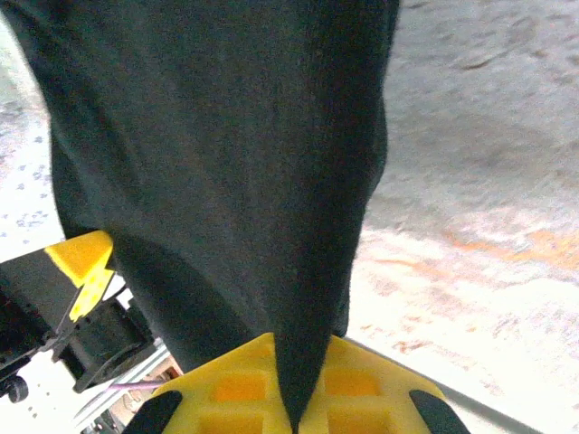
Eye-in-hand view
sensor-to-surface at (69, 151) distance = 0.247 m
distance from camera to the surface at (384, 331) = 0.180 m
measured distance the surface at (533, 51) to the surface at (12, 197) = 0.746 m
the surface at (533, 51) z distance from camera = 0.074 m
